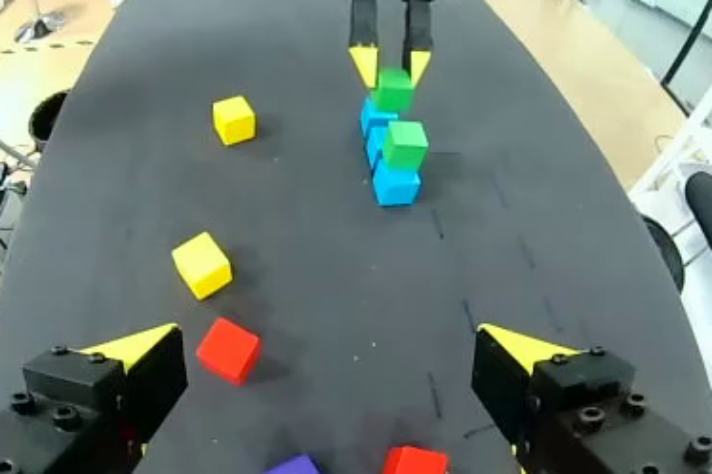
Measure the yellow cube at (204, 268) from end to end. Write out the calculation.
Real size ~ 3.8 cm
Opposite edges: (188, 240), (216, 288)
Size in pixels = sqrt((216 - 188)**2 + (288 - 240)**2) = 56 px
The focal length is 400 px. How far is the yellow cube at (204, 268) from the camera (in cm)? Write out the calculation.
Distance from the camera = focal length * real size / size in pixels = 400 * 3.8 / 56 = 27.1 cm
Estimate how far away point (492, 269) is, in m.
0.328
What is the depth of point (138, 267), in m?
0.277
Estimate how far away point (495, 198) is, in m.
0.382
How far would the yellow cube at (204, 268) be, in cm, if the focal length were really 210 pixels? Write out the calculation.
Distance from the camera = focal length * real size / size in pixels = 210 * 3.8 / 56 = 14.2 cm
